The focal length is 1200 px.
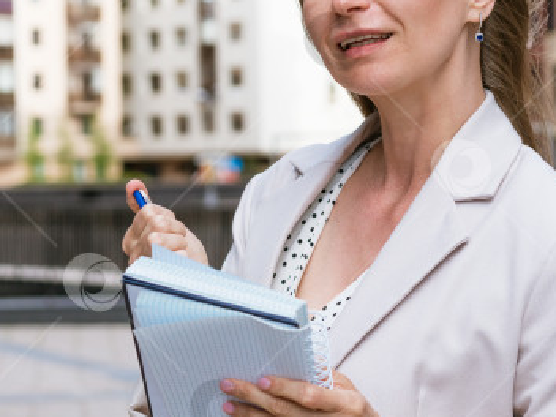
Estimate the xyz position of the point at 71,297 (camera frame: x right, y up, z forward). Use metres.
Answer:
(-2.11, -0.92, 12.18)

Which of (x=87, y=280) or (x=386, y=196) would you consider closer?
(x=386, y=196)

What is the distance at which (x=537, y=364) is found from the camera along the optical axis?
153 cm

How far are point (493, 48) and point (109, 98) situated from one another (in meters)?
60.4

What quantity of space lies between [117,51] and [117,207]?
2004 inches

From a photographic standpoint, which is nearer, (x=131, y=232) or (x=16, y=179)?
(x=131, y=232)

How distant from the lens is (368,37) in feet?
5.46

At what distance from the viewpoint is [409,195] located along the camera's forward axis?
1815 millimetres

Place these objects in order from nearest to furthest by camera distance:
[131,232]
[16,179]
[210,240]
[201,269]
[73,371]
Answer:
[201,269] < [131,232] < [73,371] < [210,240] < [16,179]

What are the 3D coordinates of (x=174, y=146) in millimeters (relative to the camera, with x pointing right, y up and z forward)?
(-5636, 3401, 65016)

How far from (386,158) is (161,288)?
674mm

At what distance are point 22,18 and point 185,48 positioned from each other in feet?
31.7

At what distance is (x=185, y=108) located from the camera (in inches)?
2523

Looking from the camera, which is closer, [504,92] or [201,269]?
[201,269]

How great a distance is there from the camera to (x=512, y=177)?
168cm

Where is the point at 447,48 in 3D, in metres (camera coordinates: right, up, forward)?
(0.24, 0.23, 1.71)

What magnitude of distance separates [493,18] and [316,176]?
0.38 m

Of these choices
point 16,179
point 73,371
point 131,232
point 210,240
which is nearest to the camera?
point 131,232

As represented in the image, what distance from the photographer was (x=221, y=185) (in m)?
15.9

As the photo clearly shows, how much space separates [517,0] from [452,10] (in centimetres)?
21

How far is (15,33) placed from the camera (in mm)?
57571

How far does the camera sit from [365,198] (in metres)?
1.92

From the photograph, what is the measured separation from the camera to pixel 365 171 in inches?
78.1
